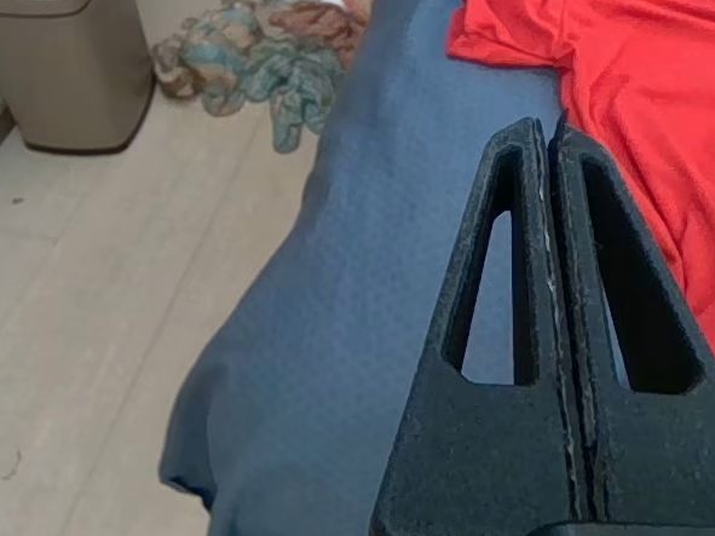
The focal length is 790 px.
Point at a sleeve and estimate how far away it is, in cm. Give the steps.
Location: (508, 21)
Endpoints: (454, 14), (563, 14)
Apparent span = 563 - 454 = 109 px
True span ≈ 7.2 cm
Distance = focal length * true span / apparent span = 790 * 7.2 / 109 = 52.2 cm
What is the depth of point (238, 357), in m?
0.408
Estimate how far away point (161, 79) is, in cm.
123.8
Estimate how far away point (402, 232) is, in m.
0.426
